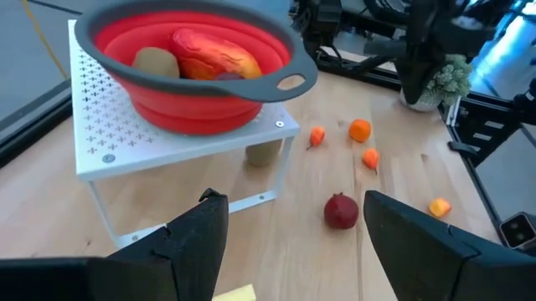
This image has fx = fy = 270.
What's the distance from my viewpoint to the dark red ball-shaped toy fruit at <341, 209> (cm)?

35.9 centimetres

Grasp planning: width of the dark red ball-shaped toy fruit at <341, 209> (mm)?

44 millimetres

